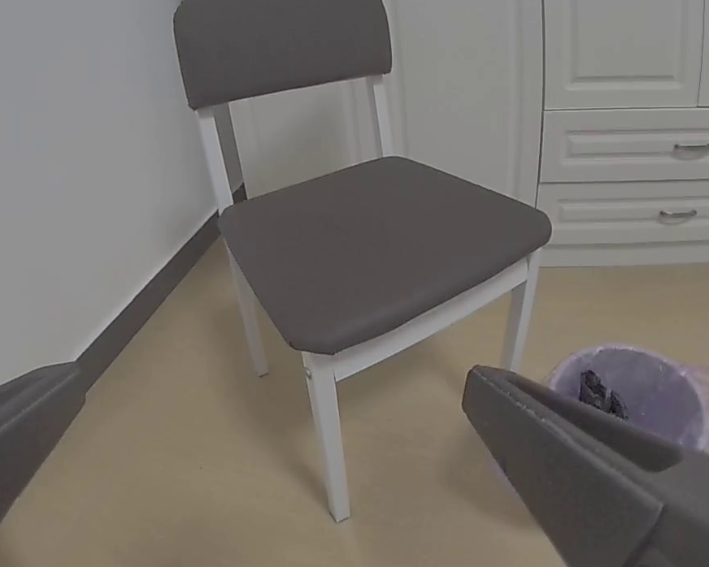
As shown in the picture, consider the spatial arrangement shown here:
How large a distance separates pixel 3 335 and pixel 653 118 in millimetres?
1473

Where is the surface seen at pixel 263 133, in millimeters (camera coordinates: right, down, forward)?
(-238, -393, 1046)

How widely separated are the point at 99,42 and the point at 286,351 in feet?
2.82

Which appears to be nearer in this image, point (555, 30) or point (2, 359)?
point (2, 359)

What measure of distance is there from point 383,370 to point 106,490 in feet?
1.98

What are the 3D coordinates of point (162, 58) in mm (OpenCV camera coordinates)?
(-532, -616, 975)

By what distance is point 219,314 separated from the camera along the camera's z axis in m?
1.11

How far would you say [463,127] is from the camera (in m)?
0.96

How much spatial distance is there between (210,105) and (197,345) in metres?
0.64

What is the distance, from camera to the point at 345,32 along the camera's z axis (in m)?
0.63

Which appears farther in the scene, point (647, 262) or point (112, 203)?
point (647, 262)

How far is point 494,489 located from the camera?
71.2 centimetres

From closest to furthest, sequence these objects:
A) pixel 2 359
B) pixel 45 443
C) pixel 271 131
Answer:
pixel 45 443, pixel 2 359, pixel 271 131

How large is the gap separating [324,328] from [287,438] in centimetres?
48.1

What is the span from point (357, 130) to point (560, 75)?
0.50 meters

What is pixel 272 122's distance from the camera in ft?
3.35

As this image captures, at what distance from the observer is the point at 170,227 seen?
1.15 m

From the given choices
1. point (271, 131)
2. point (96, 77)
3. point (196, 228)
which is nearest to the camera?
point (96, 77)

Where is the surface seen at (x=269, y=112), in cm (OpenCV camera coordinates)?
(-21.3, -43.7, 100.5)

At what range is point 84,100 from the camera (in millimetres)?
741

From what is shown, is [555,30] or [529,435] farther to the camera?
[555,30]

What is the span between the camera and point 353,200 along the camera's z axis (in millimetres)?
638

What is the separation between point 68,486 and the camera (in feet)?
2.27
